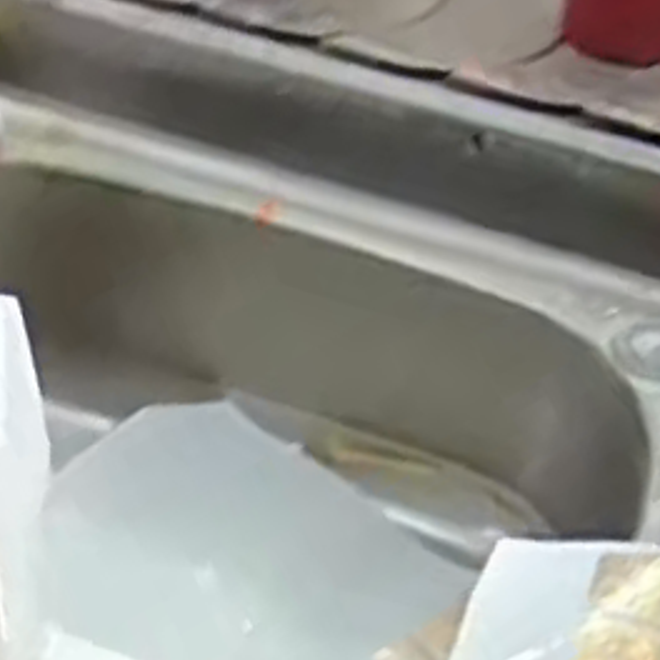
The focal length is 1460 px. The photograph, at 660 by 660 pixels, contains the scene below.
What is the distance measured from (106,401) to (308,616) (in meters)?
0.17

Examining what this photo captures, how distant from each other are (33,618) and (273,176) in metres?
0.27

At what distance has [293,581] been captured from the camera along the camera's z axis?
0.78m

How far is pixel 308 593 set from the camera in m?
0.77

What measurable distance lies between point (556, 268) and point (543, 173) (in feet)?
0.18

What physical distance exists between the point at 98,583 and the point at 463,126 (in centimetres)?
30.9

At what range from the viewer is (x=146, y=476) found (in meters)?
0.81

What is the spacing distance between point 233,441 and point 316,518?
2.59 inches

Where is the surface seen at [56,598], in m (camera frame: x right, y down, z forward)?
(-0.143, 0.140, 0.776)

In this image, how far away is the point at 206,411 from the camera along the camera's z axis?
0.82 m

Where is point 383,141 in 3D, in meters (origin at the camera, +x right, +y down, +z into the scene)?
(0.029, -0.103, 0.795)

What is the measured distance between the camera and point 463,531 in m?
0.76

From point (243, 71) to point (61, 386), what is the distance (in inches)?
7.95

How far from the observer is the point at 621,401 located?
0.67m

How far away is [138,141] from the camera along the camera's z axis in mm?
815

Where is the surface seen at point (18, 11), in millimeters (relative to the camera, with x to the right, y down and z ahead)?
(-175, -180, 820)

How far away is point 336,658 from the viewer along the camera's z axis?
756 mm

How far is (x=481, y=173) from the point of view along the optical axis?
2.547 feet
